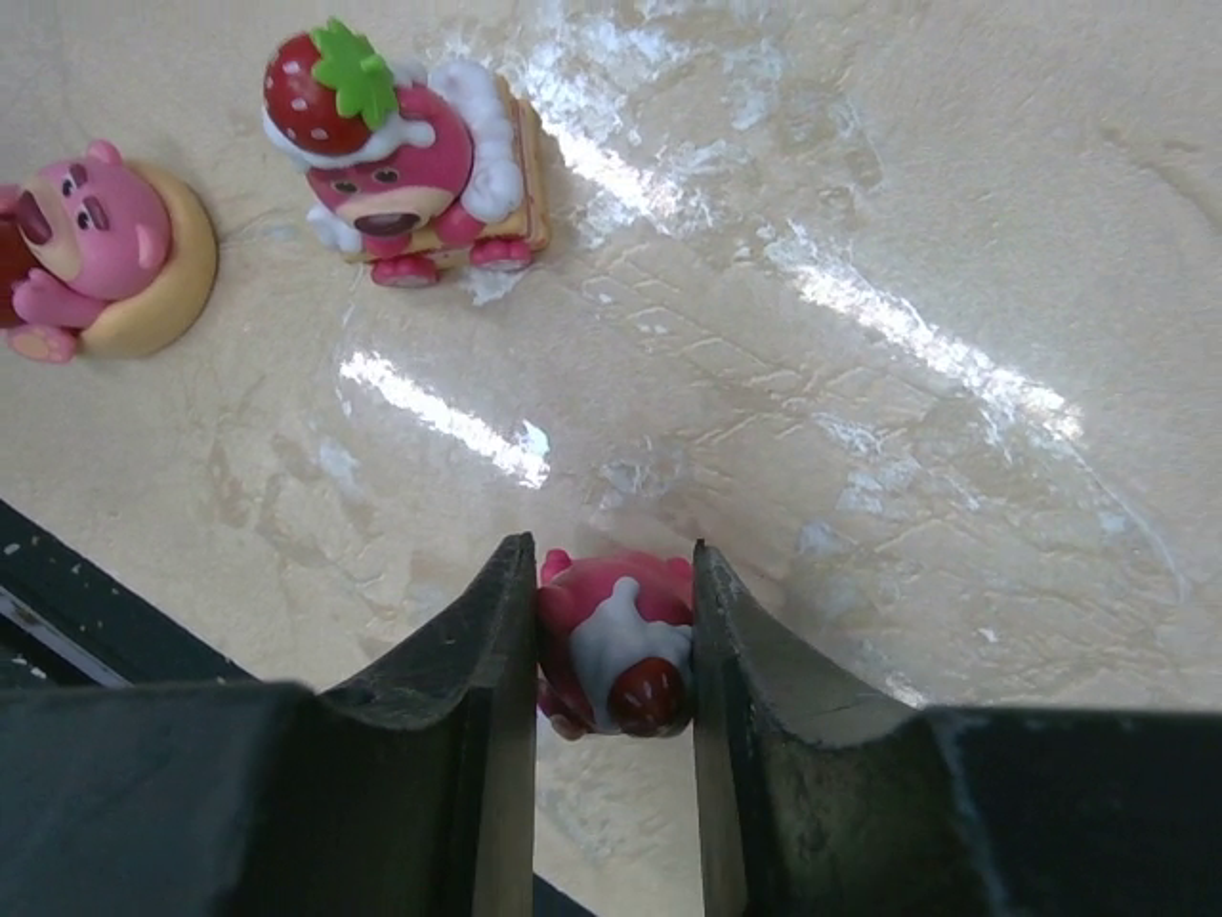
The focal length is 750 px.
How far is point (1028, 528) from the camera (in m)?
0.177
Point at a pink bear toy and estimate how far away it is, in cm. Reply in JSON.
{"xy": [90, 218], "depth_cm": 18.4}
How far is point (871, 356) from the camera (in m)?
0.181
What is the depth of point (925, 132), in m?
0.175
